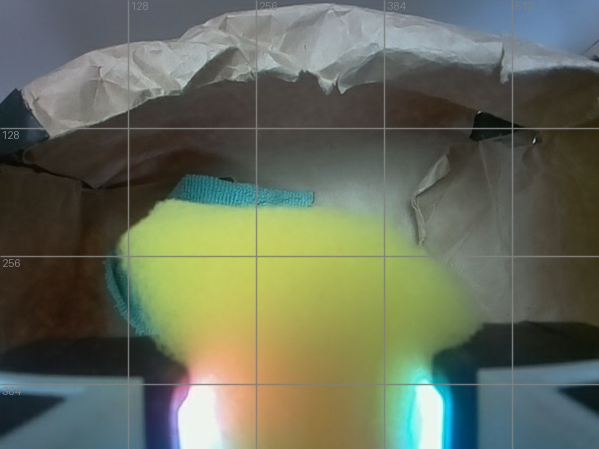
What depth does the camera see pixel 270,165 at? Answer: about 8.4 inches
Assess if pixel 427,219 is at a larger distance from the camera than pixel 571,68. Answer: yes
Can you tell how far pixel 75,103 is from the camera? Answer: about 4.3 inches
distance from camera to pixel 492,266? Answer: about 7.6 inches
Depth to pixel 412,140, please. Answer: about 8.1 inches
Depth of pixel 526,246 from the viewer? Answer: about 7.4 inches
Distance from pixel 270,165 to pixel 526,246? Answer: about 6.0 inches
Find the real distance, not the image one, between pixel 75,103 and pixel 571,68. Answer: about 6.6 inches
